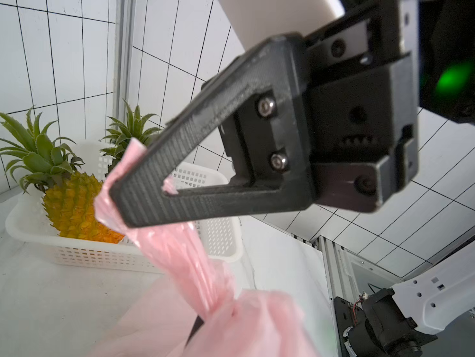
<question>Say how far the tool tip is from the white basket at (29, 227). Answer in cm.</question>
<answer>32.1cm.</answer>
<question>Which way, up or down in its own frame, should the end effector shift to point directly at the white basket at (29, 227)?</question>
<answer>Down.</answer>
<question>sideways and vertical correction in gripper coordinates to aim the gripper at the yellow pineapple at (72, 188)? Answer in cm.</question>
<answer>20.8cm left / 5.1cm down.</answer>
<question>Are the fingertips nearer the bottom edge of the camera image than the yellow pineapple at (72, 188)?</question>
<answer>Yes.</answer>
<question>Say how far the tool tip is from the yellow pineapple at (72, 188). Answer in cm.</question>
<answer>31.3cm.</answer>
